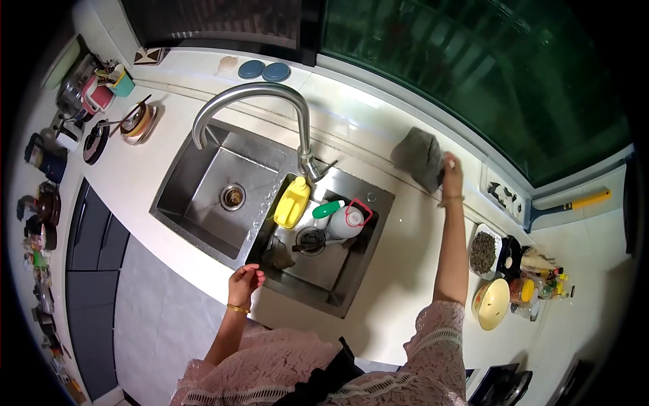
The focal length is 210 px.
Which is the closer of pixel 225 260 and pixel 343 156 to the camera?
pixel 225 260

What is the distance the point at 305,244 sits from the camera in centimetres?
77.0

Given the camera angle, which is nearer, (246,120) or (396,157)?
(396,157)

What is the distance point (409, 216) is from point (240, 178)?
69.1cm

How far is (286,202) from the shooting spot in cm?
58.9

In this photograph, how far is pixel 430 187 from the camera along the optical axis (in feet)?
1.43

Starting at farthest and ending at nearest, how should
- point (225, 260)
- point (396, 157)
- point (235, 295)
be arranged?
point (225, 260) → point (396, 157) → point (235, 295)

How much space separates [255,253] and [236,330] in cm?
40.6

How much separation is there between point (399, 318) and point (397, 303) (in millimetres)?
50

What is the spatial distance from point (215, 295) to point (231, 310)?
0.21 m

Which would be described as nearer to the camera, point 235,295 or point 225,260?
point 235,295

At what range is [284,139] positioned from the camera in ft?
2.12

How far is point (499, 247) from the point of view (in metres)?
0.64

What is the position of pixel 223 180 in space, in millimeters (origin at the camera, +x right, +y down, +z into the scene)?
(-443, -111, 852)

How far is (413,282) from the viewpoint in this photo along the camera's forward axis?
581mm

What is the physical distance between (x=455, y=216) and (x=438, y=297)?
168 millimetres

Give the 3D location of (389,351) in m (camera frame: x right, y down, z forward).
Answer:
(0.210, 0.458, 0.510)

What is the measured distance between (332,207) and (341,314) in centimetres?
31.7

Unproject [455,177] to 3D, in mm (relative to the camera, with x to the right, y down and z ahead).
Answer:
(282, -58, 375)

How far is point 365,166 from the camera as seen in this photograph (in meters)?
0.66

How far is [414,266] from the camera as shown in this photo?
0.59 m

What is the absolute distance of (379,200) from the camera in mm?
645

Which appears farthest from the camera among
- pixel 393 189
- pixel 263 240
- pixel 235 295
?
pixel 263 240
